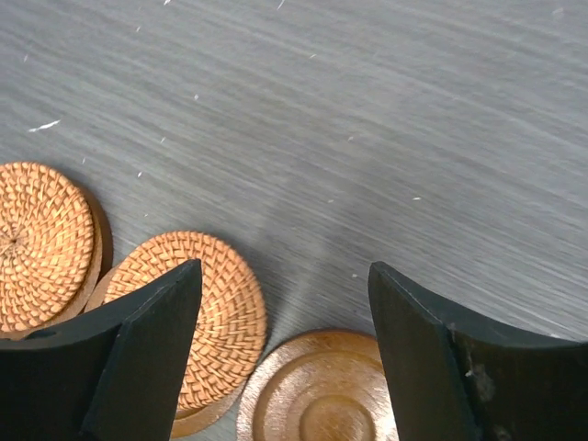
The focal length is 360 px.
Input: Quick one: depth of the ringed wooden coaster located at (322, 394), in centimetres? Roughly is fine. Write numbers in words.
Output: twenty centimetres
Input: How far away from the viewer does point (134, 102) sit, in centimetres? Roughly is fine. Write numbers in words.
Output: twenty-four centimetres
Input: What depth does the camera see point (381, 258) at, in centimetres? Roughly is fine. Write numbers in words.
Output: twenty-one centimetres
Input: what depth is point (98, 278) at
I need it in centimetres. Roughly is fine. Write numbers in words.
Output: twenty-two centimetres
